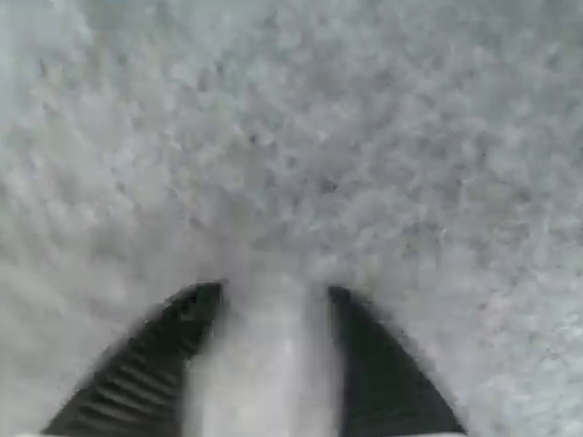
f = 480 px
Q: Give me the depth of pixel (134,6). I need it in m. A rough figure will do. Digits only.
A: 0.09
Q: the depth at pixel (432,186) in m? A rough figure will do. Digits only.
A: 0.11
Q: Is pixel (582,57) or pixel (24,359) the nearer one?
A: pixel (582,57)
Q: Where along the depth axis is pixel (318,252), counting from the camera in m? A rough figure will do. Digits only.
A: 0.12
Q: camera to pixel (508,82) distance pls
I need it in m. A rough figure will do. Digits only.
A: 0.10
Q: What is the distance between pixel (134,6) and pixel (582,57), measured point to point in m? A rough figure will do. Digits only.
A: 0.09
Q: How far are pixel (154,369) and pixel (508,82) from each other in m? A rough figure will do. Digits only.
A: 0.09
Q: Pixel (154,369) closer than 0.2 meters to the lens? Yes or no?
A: yes
